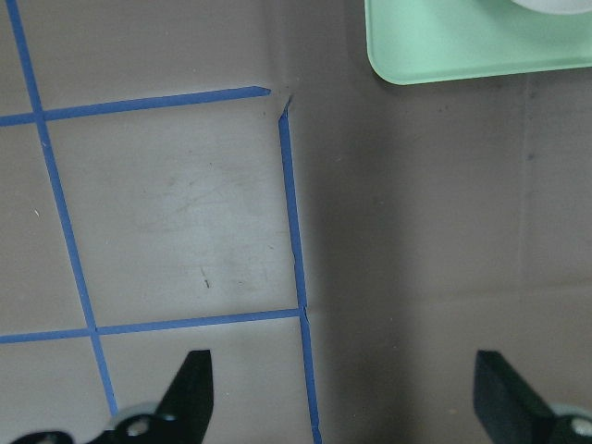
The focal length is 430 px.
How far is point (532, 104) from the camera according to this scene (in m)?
0.427

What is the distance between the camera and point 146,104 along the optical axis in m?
0.425

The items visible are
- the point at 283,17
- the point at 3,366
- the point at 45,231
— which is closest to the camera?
the point at 283,17

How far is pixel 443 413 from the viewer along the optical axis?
53.2 cm

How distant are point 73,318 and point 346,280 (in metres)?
0.315

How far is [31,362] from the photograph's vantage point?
1.677 ft

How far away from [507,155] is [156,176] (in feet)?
1.182

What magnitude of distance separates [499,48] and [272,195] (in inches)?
10.33

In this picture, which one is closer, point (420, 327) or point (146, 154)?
point (146, 154)

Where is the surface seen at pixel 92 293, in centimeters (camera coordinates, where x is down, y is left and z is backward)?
(8.1, 23.7, -48.5)

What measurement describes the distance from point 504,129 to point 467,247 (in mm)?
128

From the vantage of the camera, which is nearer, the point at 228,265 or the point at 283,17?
the point at 283,17

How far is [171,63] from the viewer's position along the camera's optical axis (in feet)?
1.362

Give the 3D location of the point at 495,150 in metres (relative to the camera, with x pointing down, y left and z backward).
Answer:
(-0.073, -0.195, -0.440)

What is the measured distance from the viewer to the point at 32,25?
1.330ft

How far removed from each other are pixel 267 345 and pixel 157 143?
25.6 cm

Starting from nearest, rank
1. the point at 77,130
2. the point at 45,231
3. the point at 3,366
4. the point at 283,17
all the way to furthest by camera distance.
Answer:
the point at 283,17
the point at 77,130
the point at 45,231
the point at 3,366

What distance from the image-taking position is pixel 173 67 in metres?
0.416

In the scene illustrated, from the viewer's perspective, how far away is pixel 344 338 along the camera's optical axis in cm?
50.2

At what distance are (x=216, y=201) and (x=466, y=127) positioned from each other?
0.266 meters

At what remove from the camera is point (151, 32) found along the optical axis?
0.407 m

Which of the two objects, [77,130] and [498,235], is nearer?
[77,130]

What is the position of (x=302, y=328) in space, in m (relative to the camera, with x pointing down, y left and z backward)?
(0.124, 0.001, -0.498)
